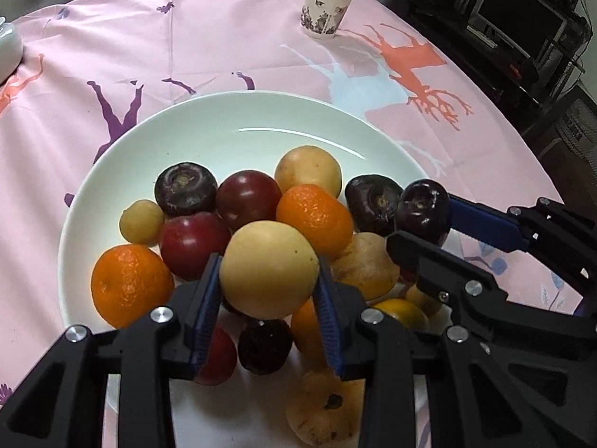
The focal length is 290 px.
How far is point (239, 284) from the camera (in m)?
0.097
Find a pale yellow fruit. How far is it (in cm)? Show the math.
Position in the image: (269, 265)
Edges: (224, 254), (314, 286)
Apparent size = √((314 - 224)² + (286 - 254)²) = 96 px
Actual size ≈ 3.5 cm
Depth = focal length · actual size / apparent size = 290 · 3.5 / 96 = 10.6 cm
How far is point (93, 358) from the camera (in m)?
0.060
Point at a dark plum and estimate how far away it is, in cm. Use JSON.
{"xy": [185, 189], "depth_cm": 17.5}
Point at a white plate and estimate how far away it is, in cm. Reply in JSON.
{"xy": [232, 428], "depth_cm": 11.4}
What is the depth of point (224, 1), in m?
0.407
